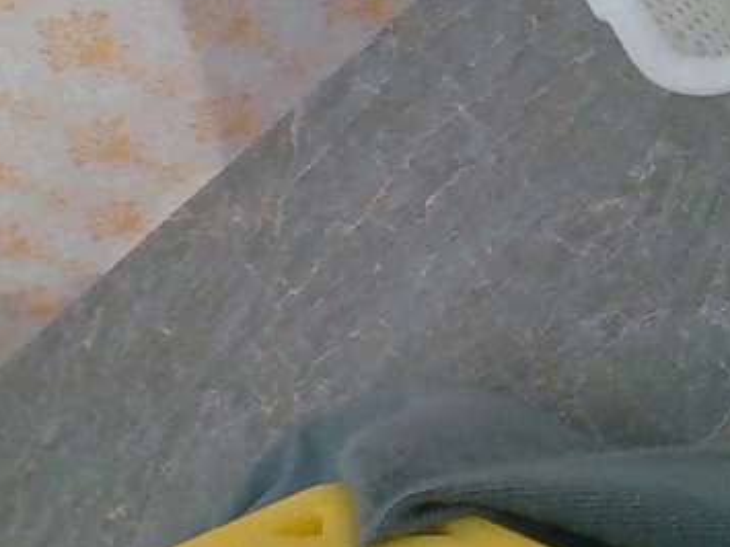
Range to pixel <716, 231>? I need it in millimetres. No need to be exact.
372
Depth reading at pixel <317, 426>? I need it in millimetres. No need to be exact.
504
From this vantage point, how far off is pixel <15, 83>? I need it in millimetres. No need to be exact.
535
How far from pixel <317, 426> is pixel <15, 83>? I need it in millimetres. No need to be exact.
306
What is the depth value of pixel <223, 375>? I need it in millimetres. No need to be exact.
582
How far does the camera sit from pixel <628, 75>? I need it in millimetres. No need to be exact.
424
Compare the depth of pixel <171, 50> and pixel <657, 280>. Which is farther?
pixel <171, 50>
